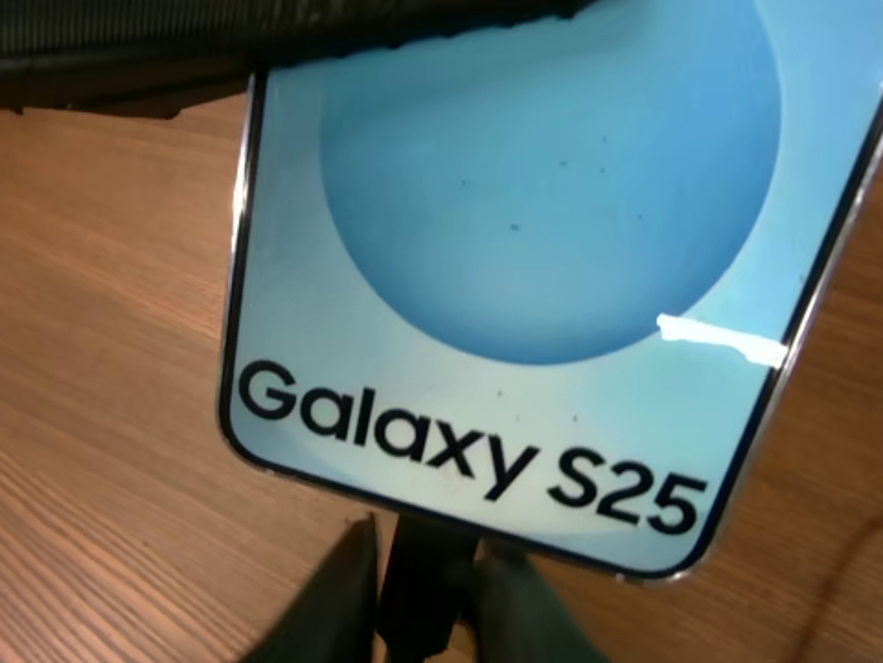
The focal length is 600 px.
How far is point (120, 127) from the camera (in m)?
0.459
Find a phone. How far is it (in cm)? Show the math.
Position in the image: (549, 196)
Endpoints: (246, 131), (816, 298)
Apparent span = √((816 − 246)² + (298 − 131)²) = 594 px
True span ≈ 7.1 cm
Distance from the camera = focal length × true span ÷ apparent span = 600 × 7.1 ÷ 594 = 7.2 cm
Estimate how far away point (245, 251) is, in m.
0.080
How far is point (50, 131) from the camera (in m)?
0.479
